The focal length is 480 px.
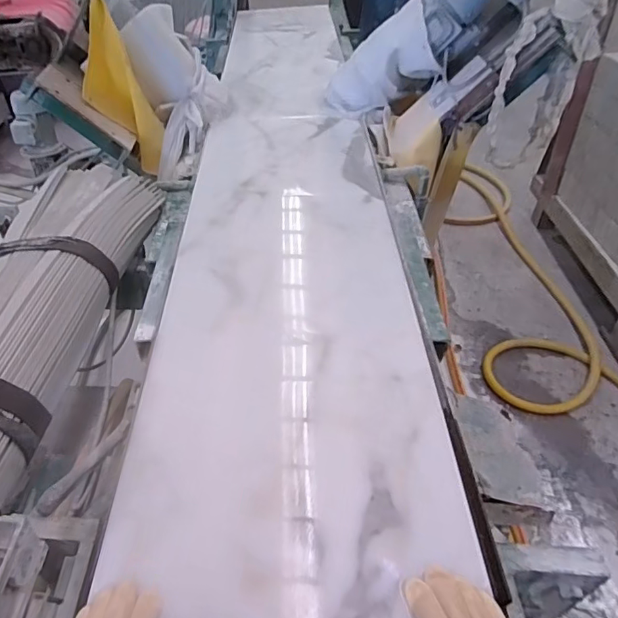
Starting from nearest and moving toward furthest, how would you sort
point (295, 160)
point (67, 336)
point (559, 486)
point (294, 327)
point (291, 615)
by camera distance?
point (291, 615), point (294, 327), point (67, 336), point (295, 160), point (559, 486)

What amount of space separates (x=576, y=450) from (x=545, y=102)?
39.87 inches

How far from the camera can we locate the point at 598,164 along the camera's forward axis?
1982 millimetres

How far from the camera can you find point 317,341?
0.835m

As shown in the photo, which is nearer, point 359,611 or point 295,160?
point 359,611

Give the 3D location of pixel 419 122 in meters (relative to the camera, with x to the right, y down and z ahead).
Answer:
(0.272, -0.490, 1.356)

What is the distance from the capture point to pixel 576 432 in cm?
166.3

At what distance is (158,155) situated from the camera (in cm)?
140.6

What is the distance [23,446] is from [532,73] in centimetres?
151.7

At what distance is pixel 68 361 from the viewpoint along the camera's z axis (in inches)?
37.36

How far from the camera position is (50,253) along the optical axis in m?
1.008

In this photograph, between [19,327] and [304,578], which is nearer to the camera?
[304,578]

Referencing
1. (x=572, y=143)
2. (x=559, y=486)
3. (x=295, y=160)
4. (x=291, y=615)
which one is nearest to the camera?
(x=291, y=615)

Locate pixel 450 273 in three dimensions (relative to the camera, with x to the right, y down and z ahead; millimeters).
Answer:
(565, -148, 2169)

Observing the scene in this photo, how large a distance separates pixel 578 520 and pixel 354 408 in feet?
3.446

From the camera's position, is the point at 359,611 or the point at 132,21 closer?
the point at 359,611

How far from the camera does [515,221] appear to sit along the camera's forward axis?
238.7 centimetres

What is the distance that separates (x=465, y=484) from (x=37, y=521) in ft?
1.886

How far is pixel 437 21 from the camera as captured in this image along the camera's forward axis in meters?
1.321

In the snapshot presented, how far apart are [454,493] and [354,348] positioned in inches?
10.48

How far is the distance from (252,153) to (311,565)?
40.98 inches

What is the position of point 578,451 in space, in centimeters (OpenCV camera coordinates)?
(78.6, 43.2, 161.9)

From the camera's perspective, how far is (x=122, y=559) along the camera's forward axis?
55.3cm
